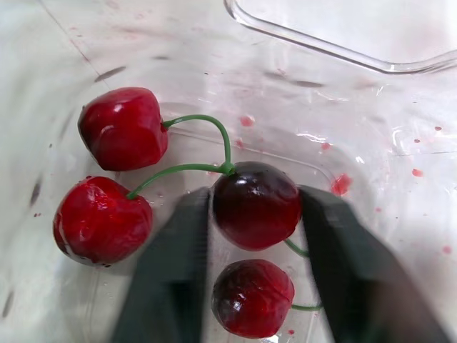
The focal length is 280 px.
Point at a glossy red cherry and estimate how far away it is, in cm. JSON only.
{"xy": [123, 131], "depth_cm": 9.8}
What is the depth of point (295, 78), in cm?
13.3
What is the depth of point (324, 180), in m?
0.134
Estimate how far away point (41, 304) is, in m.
0.113
